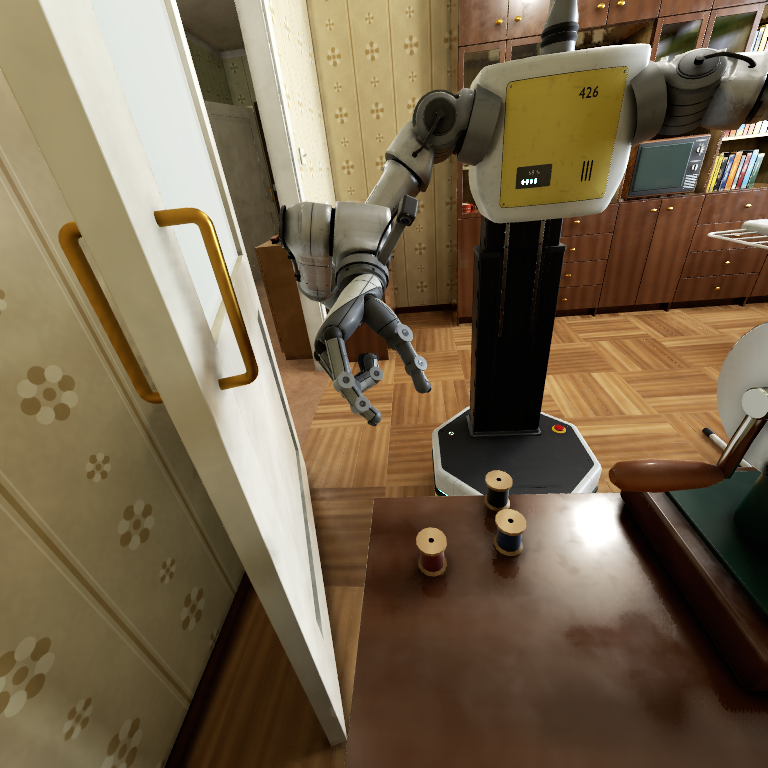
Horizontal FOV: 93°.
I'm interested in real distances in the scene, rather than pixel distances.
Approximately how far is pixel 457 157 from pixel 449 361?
1.70m

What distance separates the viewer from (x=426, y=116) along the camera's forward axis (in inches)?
27.48

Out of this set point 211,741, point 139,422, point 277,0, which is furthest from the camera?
point 277,0

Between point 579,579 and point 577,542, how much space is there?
1.76 inches

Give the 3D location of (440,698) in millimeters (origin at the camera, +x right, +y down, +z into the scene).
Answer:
(47, 259, 297)

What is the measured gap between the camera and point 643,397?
6.093ft

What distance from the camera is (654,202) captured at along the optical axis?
237.7 cm

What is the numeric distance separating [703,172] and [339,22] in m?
2.56

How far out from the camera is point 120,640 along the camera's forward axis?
69.3 cm

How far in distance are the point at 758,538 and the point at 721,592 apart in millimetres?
65

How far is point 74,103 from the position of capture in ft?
0.78

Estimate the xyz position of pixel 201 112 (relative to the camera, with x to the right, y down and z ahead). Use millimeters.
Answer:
(-450, -670, 888)

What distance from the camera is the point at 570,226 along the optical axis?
248.0 centimetres

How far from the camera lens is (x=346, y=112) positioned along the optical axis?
2.58m

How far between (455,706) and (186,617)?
85.9 centimetres

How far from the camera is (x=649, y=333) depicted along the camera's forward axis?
2.47 meters

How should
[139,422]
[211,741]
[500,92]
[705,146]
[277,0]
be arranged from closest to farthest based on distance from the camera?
[500,92], [139,422], [211,741], [277,0], [705,146]

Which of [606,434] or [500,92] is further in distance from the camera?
[606,434]

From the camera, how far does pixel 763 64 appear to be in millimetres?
612

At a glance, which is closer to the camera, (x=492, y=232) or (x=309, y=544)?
(x=492, y=232)

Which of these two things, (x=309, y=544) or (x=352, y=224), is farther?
(x=309, y=544)

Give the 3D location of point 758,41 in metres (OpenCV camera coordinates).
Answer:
(2.090, -1.912, 2.009)

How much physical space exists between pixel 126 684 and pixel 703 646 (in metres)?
0.94
